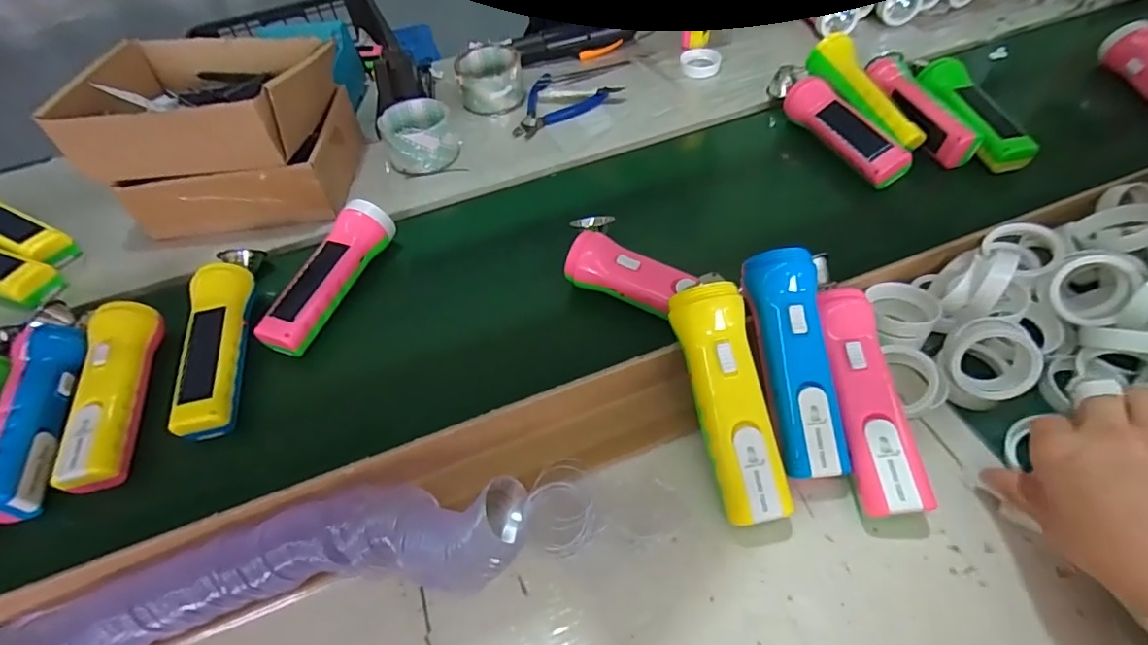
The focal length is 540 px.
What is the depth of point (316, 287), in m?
0.491
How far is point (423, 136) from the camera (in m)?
0.620
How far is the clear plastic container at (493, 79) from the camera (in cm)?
71.9
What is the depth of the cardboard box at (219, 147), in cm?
59.3
